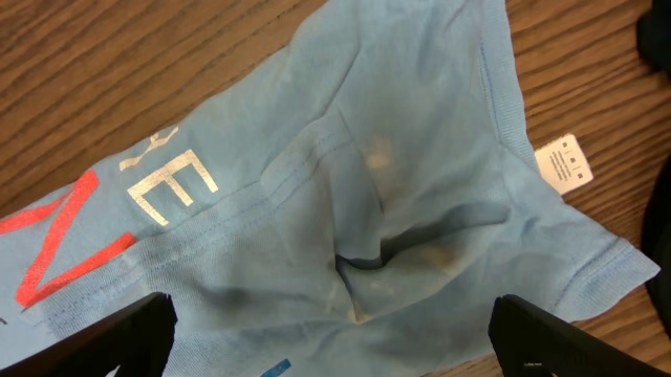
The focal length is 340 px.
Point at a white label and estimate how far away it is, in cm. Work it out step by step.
Location: (560, 156)
Edge pixels: (551, 142), (574, 187)
Apparent size = √((574 - 551)² + (187 - 142)²) = 51 px
Actual size ≈ 2.6 cm
Depth = focal length × actual size / apparent size = 340 × 2.6 / 51 = 17.3 cm
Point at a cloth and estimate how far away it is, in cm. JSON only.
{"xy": [333, 214], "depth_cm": 15.6}
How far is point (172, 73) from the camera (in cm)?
17.1
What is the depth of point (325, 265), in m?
0.156
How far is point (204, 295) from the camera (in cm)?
15.3
